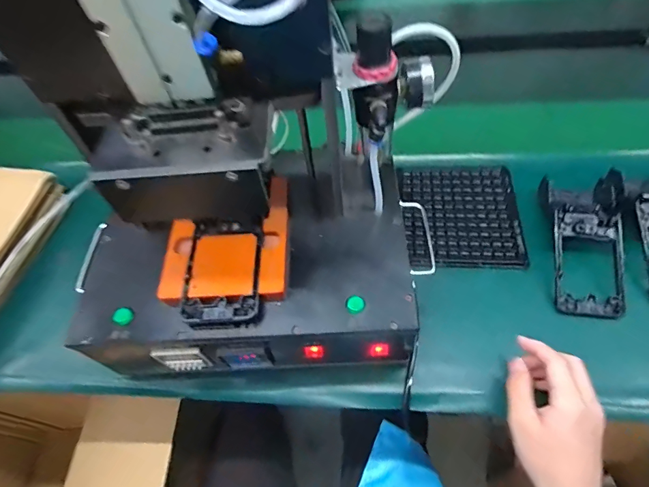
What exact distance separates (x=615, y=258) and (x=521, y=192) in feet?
0.45

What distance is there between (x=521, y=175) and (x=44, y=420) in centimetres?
104.4

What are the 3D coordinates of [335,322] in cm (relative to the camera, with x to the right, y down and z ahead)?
(1.0, 7.1, 35.9)

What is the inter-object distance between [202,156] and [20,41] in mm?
149

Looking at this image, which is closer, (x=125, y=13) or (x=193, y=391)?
(x=125, y=13)

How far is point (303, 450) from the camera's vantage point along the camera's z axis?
3.354ft

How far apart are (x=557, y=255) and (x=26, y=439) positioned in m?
1.04

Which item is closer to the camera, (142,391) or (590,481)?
(590,481)

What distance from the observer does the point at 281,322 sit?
369 mm

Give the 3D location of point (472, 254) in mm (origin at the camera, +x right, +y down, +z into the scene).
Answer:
(188, 14, 508)

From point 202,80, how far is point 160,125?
52 millimetres

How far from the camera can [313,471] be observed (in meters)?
1.00

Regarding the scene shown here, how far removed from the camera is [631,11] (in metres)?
1.33

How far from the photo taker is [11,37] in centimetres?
27.7

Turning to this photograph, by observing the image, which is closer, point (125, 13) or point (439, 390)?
point (125, 13)

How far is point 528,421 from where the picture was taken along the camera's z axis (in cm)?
35.7

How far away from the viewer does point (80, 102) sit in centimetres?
31.6

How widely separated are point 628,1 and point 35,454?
2103 mm

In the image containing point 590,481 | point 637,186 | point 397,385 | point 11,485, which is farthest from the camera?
point 11,485

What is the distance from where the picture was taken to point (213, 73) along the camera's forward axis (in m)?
0.28

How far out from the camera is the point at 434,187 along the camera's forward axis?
56.9 cm

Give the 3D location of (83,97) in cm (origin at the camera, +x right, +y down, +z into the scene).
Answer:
(-18.9, -11.4, 31.4)

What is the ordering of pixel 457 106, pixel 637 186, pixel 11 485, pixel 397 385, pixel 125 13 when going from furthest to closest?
pixel 11 485 > pixel 457 106 > pixel 637 186 > pixel 397 385 > pixel 125 13
